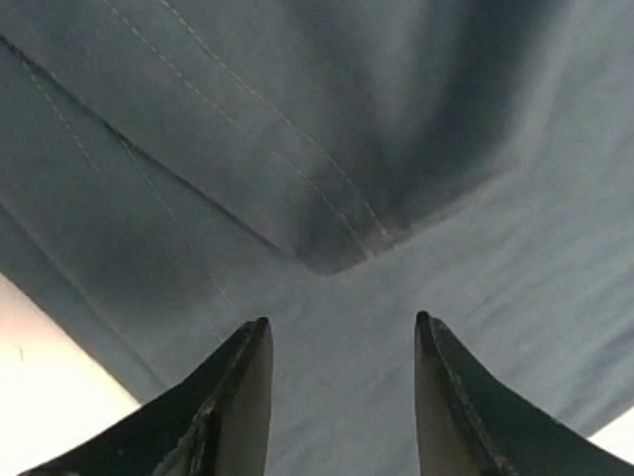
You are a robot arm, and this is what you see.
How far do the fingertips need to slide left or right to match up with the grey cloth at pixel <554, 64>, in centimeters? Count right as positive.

3.8

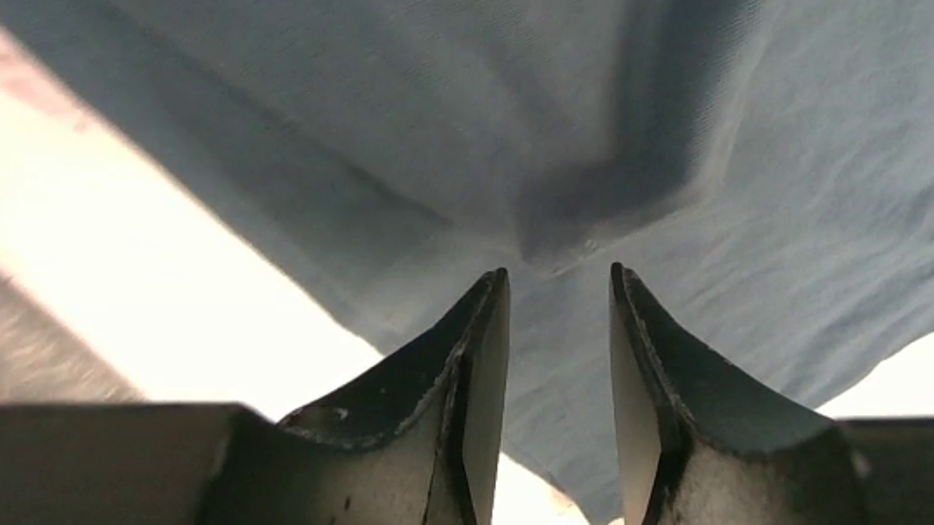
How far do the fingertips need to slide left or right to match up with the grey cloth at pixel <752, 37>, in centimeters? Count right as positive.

3.8

